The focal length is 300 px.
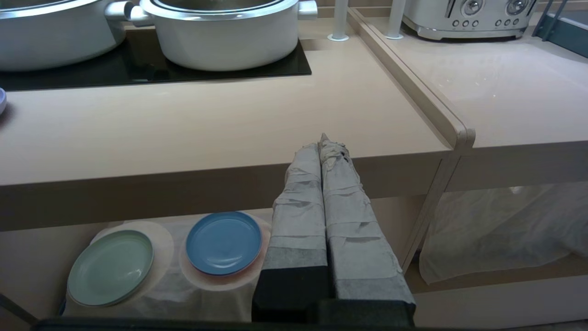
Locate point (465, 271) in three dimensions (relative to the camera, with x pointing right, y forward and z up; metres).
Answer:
(0.455, 0.793, -0.280)

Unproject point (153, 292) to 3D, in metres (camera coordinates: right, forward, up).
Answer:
(-0.334, 0.677, -0.290)

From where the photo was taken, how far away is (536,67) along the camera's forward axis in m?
0.628

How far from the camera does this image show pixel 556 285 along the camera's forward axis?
31.73 inches

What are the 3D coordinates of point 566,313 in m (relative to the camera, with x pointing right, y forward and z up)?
(0.876, 0.957, -0.476)

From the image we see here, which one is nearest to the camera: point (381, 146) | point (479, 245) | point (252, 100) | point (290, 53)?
point (381, 146)

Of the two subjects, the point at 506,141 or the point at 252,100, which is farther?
the point at 252,100

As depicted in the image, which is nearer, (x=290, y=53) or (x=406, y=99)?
(x=406, y=99)

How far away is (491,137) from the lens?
437 millimetres

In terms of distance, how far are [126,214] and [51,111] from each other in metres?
0.255

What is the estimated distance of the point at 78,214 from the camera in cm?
40.4

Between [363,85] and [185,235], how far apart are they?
1.917 feet

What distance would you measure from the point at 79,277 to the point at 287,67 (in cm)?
69.0

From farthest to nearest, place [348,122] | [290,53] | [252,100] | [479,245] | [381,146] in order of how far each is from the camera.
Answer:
[479,245], [290,53], [252,100], [348,122], [381,146]

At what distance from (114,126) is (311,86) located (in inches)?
13.50

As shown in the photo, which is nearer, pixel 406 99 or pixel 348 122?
pixel 348 122

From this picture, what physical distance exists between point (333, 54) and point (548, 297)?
3.055 ft

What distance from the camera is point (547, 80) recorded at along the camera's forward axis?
0.581 metres

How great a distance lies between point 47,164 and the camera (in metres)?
0.391

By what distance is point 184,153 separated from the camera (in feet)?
1.335

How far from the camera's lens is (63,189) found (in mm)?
374

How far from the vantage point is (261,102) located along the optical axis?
512mm

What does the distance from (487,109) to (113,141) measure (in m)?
0.599
